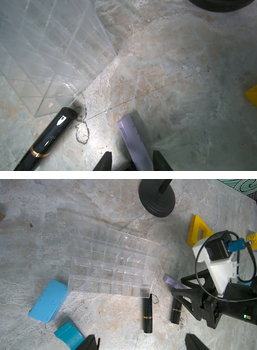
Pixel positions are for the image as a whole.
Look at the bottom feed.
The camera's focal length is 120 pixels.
Q: The light blue block seen at (50, 300): how far in front of the fingers, along the direction the hand points (m)? A rough figure will do.
A: approximately 0.08 metres
Q: left or right of the gripper, the light blue block seen at (50, 300)?
A: left
